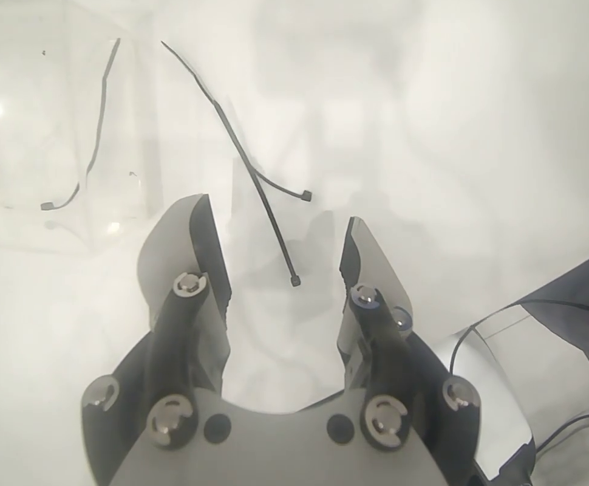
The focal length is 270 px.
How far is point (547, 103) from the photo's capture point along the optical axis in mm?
128

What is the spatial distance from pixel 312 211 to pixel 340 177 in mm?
23

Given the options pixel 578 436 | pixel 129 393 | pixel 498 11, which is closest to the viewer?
pixel 129 393

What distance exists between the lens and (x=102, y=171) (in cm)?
14.4

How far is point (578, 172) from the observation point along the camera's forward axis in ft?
0.453

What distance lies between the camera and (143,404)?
0.065m

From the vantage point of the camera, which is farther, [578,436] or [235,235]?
[578,436]

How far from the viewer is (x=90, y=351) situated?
0.596ft

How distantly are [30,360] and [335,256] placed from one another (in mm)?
223

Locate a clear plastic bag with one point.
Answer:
(29, 119)

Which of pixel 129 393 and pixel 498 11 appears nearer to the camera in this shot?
pixel 129 393

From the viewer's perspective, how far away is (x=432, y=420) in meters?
0.069

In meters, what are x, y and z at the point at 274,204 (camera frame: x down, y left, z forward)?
(-0.022, 0.011, 0.148)

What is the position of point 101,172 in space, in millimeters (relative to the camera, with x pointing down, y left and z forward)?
(-40, 109, 144)

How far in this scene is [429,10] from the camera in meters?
0.117

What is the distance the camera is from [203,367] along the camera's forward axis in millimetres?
74

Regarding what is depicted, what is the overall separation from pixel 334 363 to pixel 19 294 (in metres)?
0.209

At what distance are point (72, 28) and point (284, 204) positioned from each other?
0.137 metres
